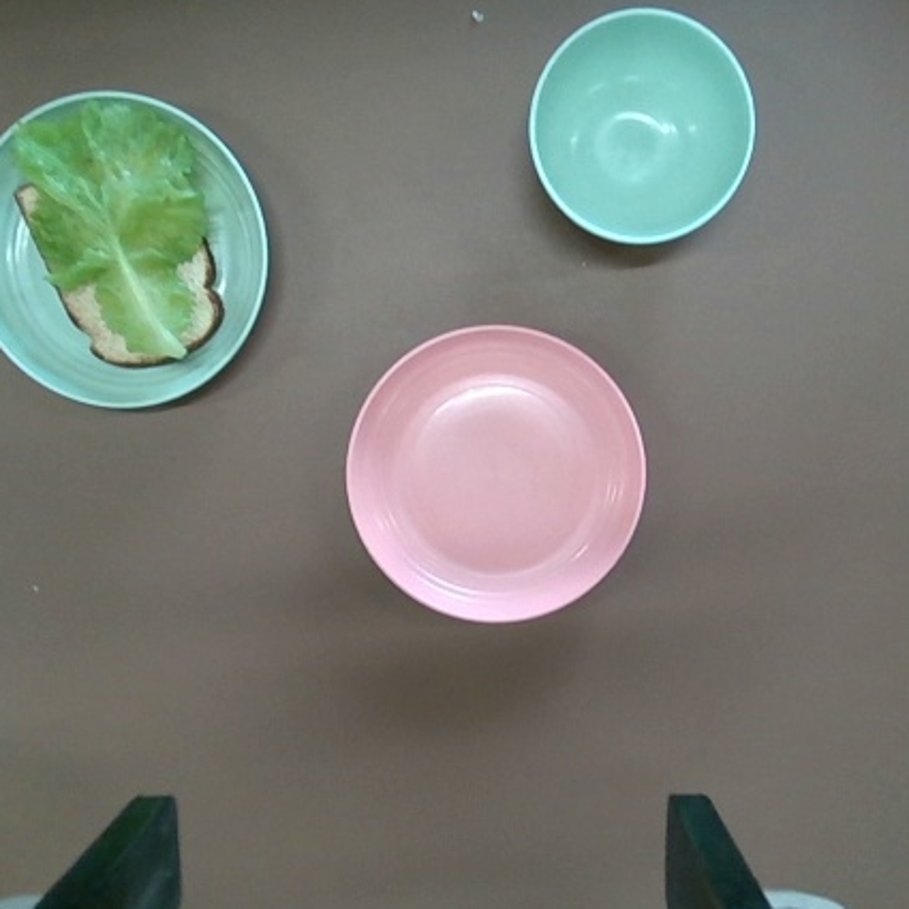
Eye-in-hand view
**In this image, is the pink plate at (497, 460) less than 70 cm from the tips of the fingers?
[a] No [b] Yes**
b

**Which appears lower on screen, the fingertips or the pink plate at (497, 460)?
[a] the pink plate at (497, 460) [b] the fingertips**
b

